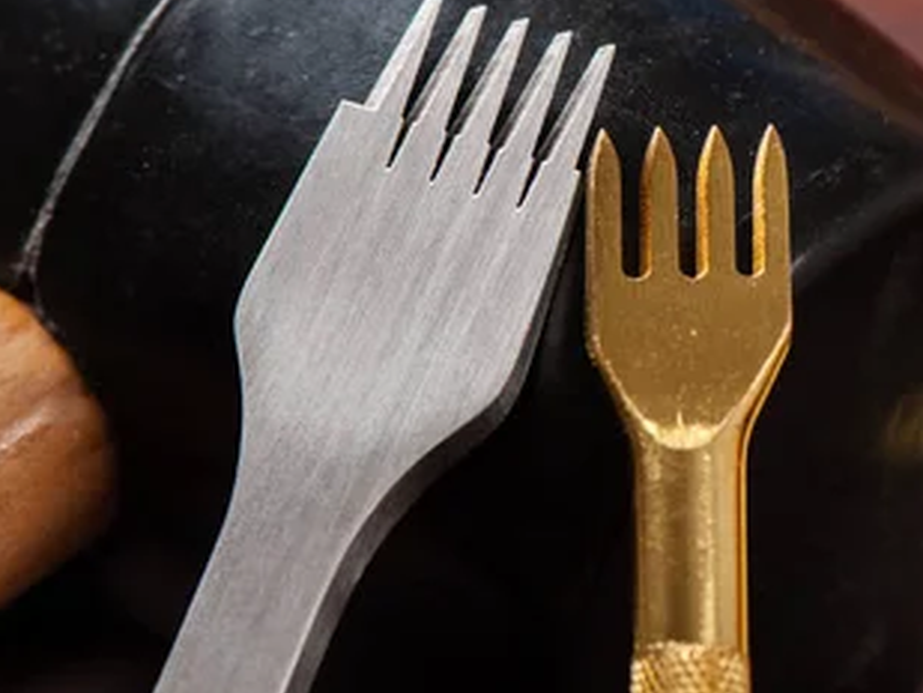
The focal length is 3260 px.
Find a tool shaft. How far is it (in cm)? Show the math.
Pixel: (691, 542)
Edge pixels: (691, 449), (691, 643)
Apparent span = 643 - 449 = 194 px
True span ~ 1.4 cm
Distance from the camera = focal length * true span / apparent span = 3260 * 1.4 / 194 = 23.5 cm
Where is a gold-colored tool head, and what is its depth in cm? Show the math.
Pixel: (679, 312)
Edge pixels: (685, 443), (712, 129)
Apparent span = sqrt((712 - 685)**2 + (443 - 129)**2) = 315 px
True span ~ 2.2 cm
Distance from the camera = focal length * true span / apparent span = 3260 * 2.2 / 315 = 22.8 cm
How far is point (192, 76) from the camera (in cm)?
24.8
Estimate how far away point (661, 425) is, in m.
0.23
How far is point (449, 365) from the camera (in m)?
0.23
